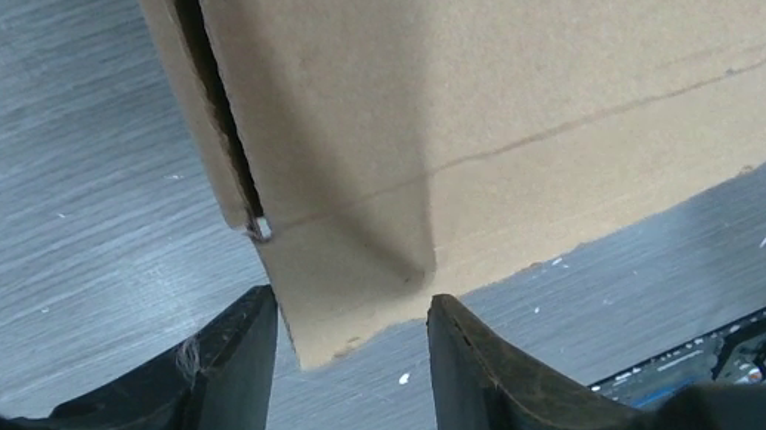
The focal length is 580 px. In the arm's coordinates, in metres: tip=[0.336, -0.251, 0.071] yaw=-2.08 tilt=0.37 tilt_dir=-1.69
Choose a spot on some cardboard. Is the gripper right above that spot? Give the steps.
Cardboard: pixel (481, 68)
Going straight down, the gripper lands at: (347, 292)
Offset right in the image ≈ 0.031 m
Offset up in the image ≈ 0.056 m
Image right, in the arm's axes = (cos(yaw), sin(yaw)) = (cos(-2.08), sin(-2.08)) = (-0.487, -0.873)
Image up, in the arm's axes = (-sin(yaw), cos(yaw)) = (0.873, -0.487)
Move = offset right * image right + offset up * image up = 0.031 * (-0.487, -0.873) + 0.056 * (0.873, -0.487) = (0.034, -0.054) m
Target = tip + move = (0.336, -0.251) + (0.034, -0.054) = (0.370, -0.305) m
Length of the move = sqrt(0.034^2 + (-0.054)^2) = 0.064 m
Lined up (within 0.02 m)? 0.064 >= 0.02, so no
